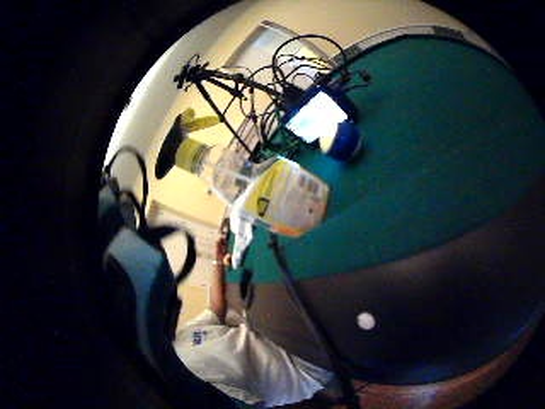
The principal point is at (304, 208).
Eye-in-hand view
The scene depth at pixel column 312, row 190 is 6.8 inches.
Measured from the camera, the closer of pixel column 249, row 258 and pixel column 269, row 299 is pixel column 269, row 299.
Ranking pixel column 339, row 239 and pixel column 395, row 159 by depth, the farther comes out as pixel column 395, row 159.
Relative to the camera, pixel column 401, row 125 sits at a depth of 4.9 inches.
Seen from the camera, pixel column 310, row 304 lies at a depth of 3.8 inches.
